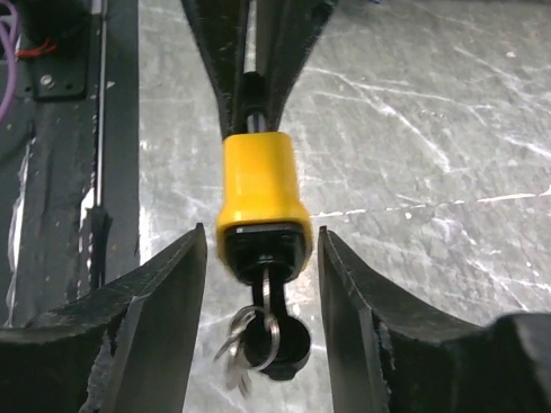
(1) Tell me the distance from the viewpoint to pixel (526, 173). Spell it out.
Solution: Forty-six centimetres
(2) Could you check if pixel (21, 124) is closer to the camera than 100 centimetres?
Solution: Yes
(3) How far is pixel (496, 290) from me, looking through this camera? Spell it out.
Solution: Forty-one centimetres
